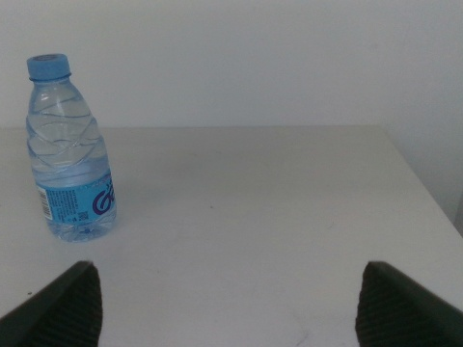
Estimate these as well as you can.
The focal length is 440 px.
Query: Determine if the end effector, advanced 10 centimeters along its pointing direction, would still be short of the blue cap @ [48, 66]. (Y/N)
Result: Y
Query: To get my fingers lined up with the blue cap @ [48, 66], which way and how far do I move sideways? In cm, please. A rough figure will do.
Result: The off-center distance of the blue cap @ [48, 66] from the gripper centerline is 13 centimeters left.
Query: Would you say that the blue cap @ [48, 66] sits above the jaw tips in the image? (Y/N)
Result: Y.
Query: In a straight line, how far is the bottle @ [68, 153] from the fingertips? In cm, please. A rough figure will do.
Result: The straight-line distance between the gripper tips and the bottle @ [68, 153] is 28 centimeters.
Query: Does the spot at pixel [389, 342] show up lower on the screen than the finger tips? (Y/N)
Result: Y.
